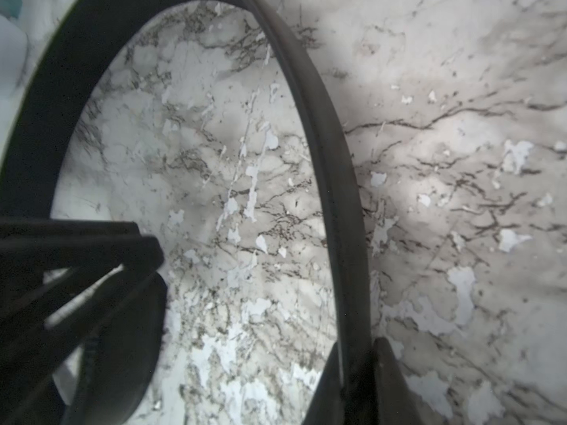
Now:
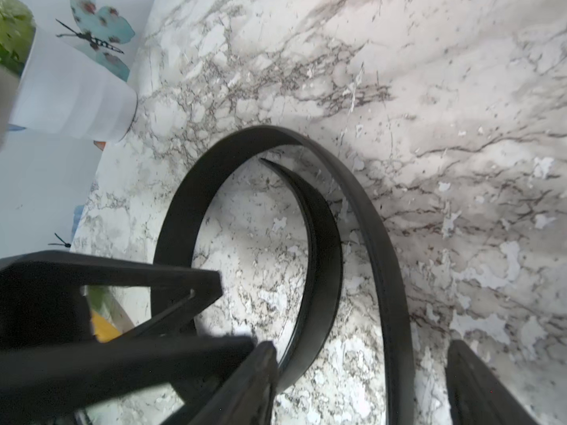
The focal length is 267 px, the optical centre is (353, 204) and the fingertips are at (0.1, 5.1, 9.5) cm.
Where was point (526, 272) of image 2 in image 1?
[481, 315]
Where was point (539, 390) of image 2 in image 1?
out of view
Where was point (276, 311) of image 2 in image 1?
[169, 334]
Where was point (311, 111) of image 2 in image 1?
[217, 64]
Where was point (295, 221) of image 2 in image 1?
[193, 216]
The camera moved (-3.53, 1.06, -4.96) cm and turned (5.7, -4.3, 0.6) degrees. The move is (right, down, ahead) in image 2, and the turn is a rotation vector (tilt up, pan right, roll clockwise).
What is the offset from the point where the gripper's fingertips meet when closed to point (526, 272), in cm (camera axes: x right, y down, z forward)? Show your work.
In image 1: (481, 315)
Lens distortion: small
With the camera's turn undone = (481, 315) rotated by (-5.7, 4.3, -0.6) degrees = (515, 352)
Parallax in y = 352 - 272 = 80 px
Pixels from centre = 352 - 204 = 148 px
Depth = (focal length * move down - pixels from centre * move ahead) / parallax = (267 * 1.06 - 148 * (-4.96)) / 80 = (283.02 - (-734.08)) / 80 = 1017.1 / 80 = 12.7 cm
Right of the camera ~ 8.2 cm
Down from the camera ~ 3.0 cm
Offset = (right, down, depth) - fingertips = (8.2, 3.0, 12.7) - (0.1, 5.1, 9.5) = (8.1, -2.1, 3.2) cm
Would the fingertips close on that exact spot? no
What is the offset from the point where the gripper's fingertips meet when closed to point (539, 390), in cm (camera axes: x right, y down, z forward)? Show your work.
In image 1: out of view, so can't triangulate
Estimated depth ~ 11.8 cm
Right of the camera ~ 8.2 cm
Down from the camera ~ 7.7 cm
Offset = (right, down, depth) - fingertips = (8.2, 7.7, 11.8) - (0.1, 5.1, 9.5) = (8.1, 2.6, 2.3) cm
Would the fingertips close on that exact spot? no
